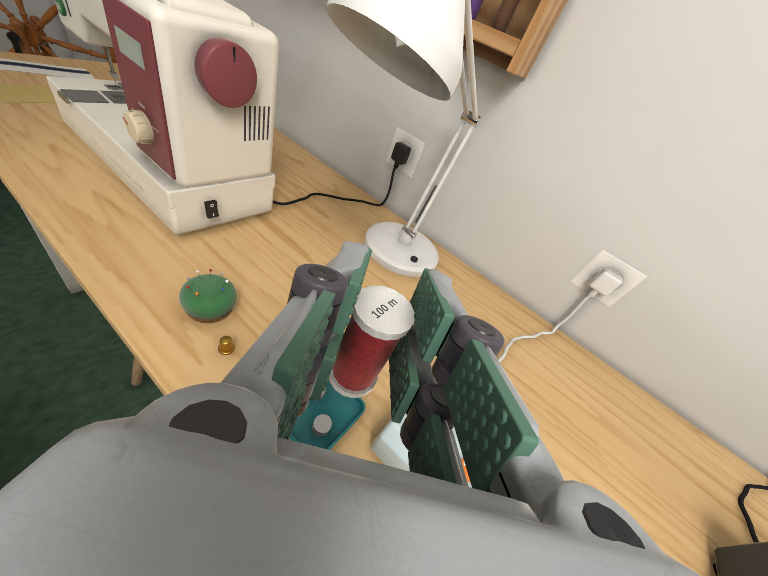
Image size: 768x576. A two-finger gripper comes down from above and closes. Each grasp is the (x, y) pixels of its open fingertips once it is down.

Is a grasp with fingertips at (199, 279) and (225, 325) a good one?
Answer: Yes

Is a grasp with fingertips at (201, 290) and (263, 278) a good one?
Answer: No

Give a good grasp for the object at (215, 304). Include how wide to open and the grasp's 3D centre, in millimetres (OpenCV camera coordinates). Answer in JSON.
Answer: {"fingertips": [[170, 306], [244, 298]], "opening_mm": 85, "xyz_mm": [-233, 20, 396]}

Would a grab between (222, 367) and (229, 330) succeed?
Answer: Yes

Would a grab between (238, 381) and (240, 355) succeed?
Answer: No

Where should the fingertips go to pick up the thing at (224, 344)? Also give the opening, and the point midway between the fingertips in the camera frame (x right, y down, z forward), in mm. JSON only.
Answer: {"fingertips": [[198, 359], [251, 337]], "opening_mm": 63, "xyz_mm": [-197, 75, 371]}

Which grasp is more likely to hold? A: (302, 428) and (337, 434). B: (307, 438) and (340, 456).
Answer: A

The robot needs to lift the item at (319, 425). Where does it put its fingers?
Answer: [[305, 419], [337, 434]]

